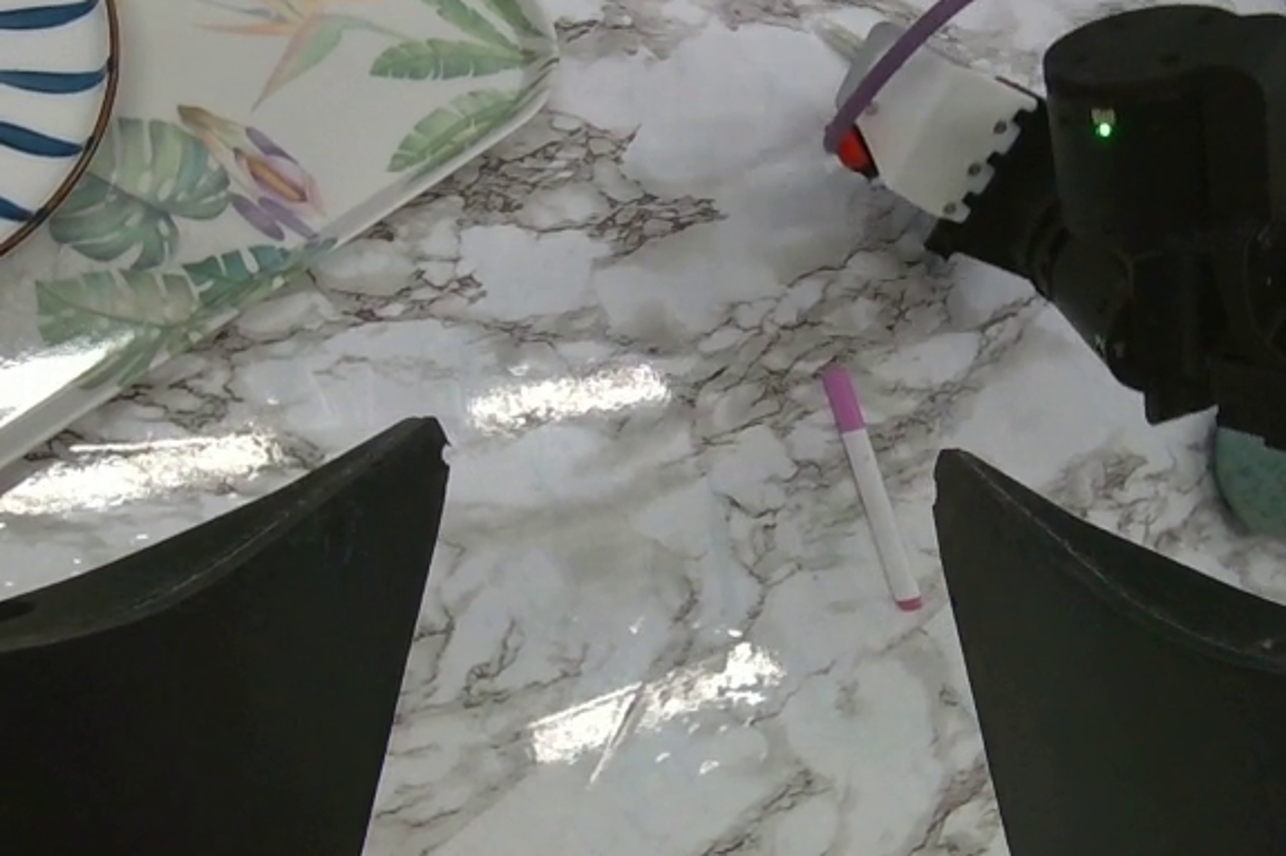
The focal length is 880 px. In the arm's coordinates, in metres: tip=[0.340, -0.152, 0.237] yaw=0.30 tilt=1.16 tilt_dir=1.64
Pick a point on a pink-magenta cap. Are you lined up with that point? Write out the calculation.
Pink-magenta cap: pixel (842, 396)
Going straight down, the gripper lands at: (447, 523)
Gap right in the image ~ 0.182 m
Gap up in the image ~ 0.064 m
Image right, in the arm's axes = (cos(yaw), sin(yaw)) = (cos(0.30), sin(0.30)) = (0.955, 0.296)
Image up, in the arm's axes = (-sin(yaw), cos(yaw)) = (-0.296, 0.955)
Move = gap right * image right + gap up * image up = 0.182 * (0.955, 0.296) + 0.064 * (-0.296, 0.955) = (0.155, 0.115) m
Goal = tip + move = (0.340, -0.152) + (0.155, 0.115) = (0.495, -0.037) m
Distance to move = sqrt(0.155**2 + 0.115**2) = 0.193 m
Lined up (within 0.02 m)? 0.193 >= 0.02, so no
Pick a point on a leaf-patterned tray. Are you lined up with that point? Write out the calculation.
Leaf-patterned tray: pixel (336, 36)
Going straight down, the gripper lands at: (447, 523)
Gap right in the image ~ -0.058 m
Gap up in the image ~ 0.189 m
Image right, in the arm's axes = (cos(yaw), sin(yaw)) = (cos(0.30), sin(0.30)) = (0.955, 0.296)
Image up, in the arm's axes = (-sin(yaw), cos(yaw)) = (-0.296, 0.955)
Move = gap right * image right + gap up * image up = -0.058 * (0.955, 0.296) + 0.189 * (-0.296, 0.955) = (-0.111, 0.163) m
Goal = tip + move = (0.340, -0.152) + (-0.111, 0.163) = (0.229, 0.011) m
Distance to move = sqrt((-0.111)**2 + 0.163**2) = 0.197 m
Lined up (within 0.02 m)? 0.197 >= 0.02, so no
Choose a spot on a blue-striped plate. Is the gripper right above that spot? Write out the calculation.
Blue-striped plate: pixel (57, 5)
Going straight down, the gripper lands at: (447, 523)
Gap right in the image ~ -0.143 m
Gap up in the image ~ 0.166 m
Image right, in the arm's axes = (cos(yaw), sin(yaw)) = (cos(0.30), sin(0.30)) = (0.955, 0.296)
Image up, in the arm's axes = (-sin(yaw), cos(yaw)) = (-0.296, 0.955)
Move = gap right * image right + gap up * image up = -0.143 * (0.955, 0.296) + 0.166 * (-0.296, 0.955) = (-0.186, 0.116) m
Goal = tip + move = (0.340, -0.152) + (-0.186, 0.116) = (0.154, -0.036) m
Distance to move = sqrt((-0.186)**2 + 0.116**2) = 0.219 m
Lined up (within 0.02 m)? 0.219 >= 0.02, so no
